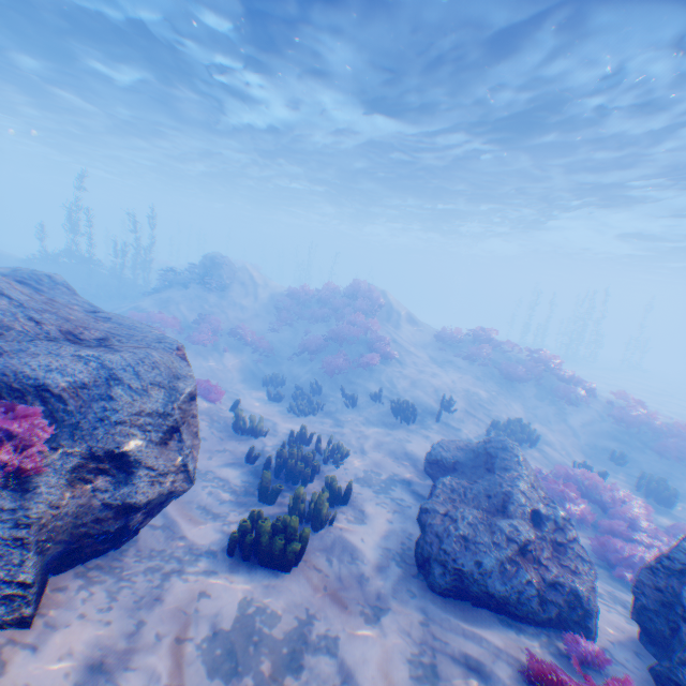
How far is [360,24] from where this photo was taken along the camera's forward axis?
11.1 metres

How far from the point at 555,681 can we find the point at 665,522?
1044 cm

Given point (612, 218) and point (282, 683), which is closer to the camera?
point (282, 683)

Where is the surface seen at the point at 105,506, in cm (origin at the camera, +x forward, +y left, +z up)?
(399, 276, -190)

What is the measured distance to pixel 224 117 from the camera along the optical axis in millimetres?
20578

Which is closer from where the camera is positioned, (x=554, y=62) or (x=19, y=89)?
(x=554, y=62)

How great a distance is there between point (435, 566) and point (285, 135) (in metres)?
23.9

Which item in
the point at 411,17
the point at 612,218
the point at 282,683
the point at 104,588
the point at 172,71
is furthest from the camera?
the point at 612,218

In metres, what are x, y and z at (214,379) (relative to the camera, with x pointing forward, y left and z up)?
(15.63, 5.84, -1.69)

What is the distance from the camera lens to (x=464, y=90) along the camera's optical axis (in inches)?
535

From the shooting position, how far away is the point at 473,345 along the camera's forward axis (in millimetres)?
19766

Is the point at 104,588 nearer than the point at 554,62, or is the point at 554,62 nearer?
the point at 104,588

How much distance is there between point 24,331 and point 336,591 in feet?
18.9

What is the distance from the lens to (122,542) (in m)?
4.82

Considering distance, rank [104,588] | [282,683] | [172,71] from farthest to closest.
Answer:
[172,71]
[104,588]
[282,683]

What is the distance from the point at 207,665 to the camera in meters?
3.44

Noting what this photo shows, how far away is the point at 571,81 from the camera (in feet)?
39.3

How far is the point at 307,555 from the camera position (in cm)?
543

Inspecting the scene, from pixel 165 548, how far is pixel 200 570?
0.73 m

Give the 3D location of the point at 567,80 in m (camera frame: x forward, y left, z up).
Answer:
(11.97, -7.84, 9.14)

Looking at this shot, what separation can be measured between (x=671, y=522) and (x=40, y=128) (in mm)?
48197

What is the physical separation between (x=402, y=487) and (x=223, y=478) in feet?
14.3

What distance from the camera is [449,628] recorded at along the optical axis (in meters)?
4.41
